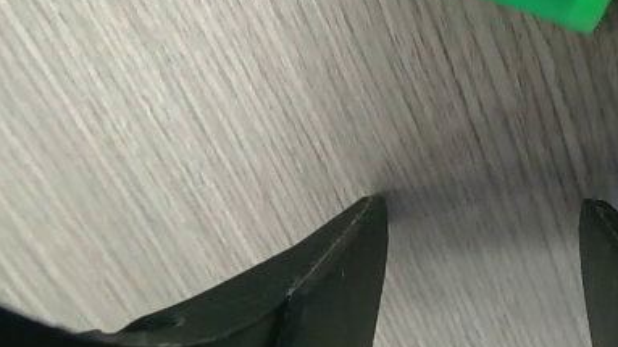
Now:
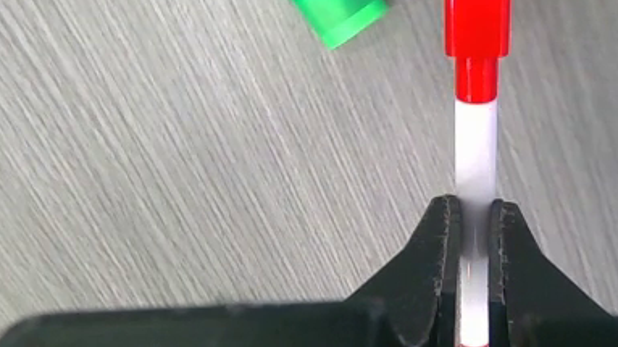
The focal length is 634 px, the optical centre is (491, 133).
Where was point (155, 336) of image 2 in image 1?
on the gripper
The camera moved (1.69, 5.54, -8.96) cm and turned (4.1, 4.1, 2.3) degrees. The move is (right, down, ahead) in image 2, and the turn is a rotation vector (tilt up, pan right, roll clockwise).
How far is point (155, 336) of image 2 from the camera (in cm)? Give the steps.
In image 1: it moves with the camera, so can't triangulate
Depth by eye ≈ 3.3 cm
